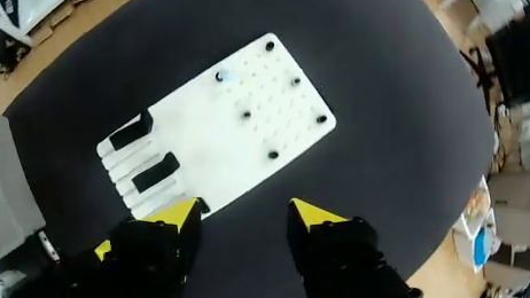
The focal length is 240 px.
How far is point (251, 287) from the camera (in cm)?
27.6
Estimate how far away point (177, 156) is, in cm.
29.4
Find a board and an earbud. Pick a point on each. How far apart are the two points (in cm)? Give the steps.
Board: pixel (244, 146), depth ≈ 30.4 cm
Earbud: pixel (219, 76), depth ≈ 30.3 cm
Offset across the image ≈ 9.4 cm
Depth offset = 30.4 - 30.3 = 0.1 cm
Total distance = √(offset across the image² + depth offset²) = √(9.4² + 0.1²) = 9.4 cm
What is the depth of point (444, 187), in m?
0.329
